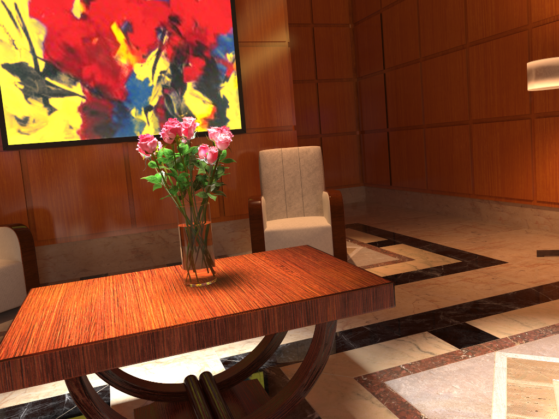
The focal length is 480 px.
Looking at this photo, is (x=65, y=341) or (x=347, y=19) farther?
(x=347, y=19)

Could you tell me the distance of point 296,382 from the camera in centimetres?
167

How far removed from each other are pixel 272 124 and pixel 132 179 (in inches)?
54.8

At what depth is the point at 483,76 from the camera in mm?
4912

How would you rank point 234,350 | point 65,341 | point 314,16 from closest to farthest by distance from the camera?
point 65,341
point 234,350
point 314,16

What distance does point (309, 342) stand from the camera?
2.44 meters

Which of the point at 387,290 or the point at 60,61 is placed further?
the point at 60,61

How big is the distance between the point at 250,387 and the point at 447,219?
13.2 feet

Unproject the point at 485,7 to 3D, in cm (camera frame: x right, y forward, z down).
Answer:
(204, 480, -181)

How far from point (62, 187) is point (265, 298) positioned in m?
3.10

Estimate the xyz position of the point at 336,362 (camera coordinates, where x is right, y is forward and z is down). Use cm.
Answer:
(26, 220, 79)

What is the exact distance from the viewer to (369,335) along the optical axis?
8.12 feet

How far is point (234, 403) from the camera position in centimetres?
183

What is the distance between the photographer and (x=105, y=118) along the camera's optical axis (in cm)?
406

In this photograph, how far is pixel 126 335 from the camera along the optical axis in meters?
1.30

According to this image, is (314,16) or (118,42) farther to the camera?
(314,16)

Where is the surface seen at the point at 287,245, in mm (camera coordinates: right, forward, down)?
(65, 3737, 430)

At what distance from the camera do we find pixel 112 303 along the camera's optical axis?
1596 mm

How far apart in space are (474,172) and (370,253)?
1.80 meters

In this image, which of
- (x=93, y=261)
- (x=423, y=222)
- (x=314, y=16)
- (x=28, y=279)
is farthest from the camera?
(x=314, y=16)

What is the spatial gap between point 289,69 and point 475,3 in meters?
2.05

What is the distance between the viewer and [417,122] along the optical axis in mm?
6022

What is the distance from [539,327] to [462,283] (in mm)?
770
